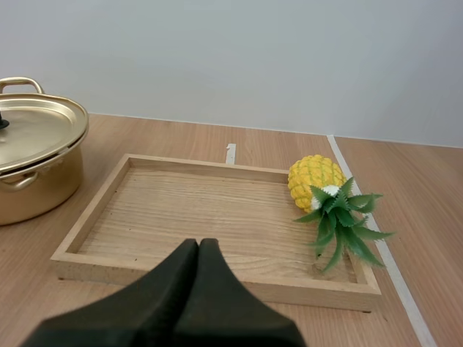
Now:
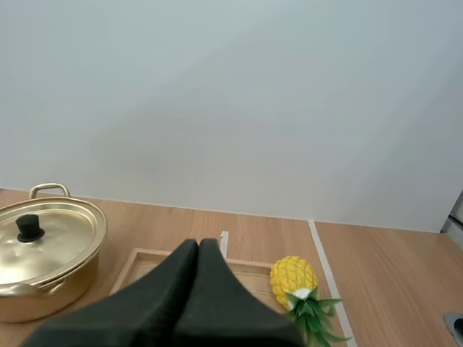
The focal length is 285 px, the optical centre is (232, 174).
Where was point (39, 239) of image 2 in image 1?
[2, 130]
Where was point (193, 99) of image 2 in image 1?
out of view
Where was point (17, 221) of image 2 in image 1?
out of view
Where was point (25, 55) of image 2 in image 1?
out of view
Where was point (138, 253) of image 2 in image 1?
[129, 158]
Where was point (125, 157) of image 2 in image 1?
[111, 57]
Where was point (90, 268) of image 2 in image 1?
[72, 171]
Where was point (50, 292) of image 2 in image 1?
[17, 186]
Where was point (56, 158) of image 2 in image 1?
[29, 60]
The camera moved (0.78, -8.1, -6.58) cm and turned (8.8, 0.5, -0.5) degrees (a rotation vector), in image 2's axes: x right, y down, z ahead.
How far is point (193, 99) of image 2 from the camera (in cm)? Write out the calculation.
Match in image 1: out of view, so can't triangulate
Estimated depth ~ 45.6 cm
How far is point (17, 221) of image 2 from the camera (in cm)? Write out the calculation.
Match in image 1: out of view, so can't triangulate
Estimated depth ~ 32.8 cm
